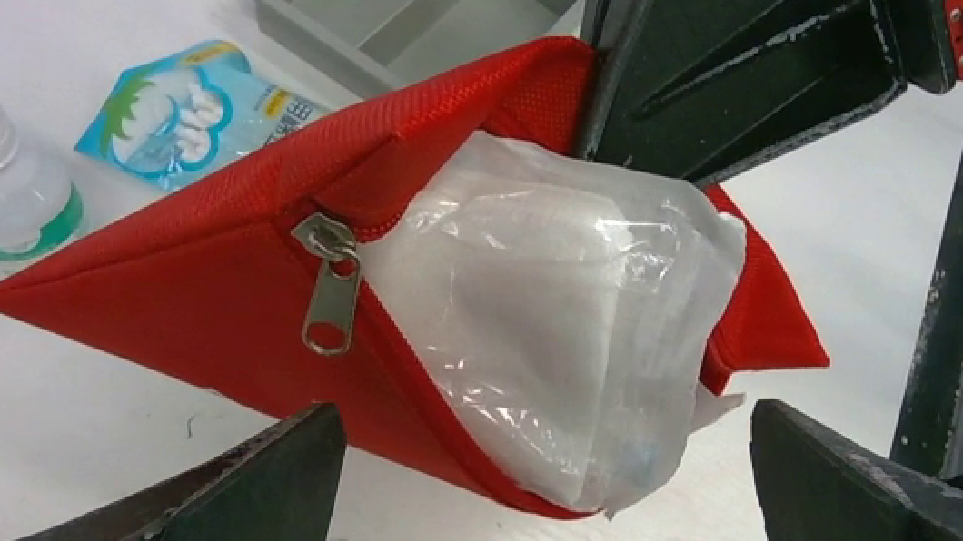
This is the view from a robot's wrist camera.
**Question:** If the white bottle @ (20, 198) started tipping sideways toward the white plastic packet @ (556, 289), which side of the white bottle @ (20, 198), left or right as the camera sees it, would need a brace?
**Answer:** Right.

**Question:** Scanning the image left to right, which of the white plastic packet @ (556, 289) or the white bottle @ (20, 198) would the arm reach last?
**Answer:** The white plastic packet.

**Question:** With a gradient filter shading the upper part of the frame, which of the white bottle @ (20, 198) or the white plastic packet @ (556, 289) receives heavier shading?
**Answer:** The white bottle.

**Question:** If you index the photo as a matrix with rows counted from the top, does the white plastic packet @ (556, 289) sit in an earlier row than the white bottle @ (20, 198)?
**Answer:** No.

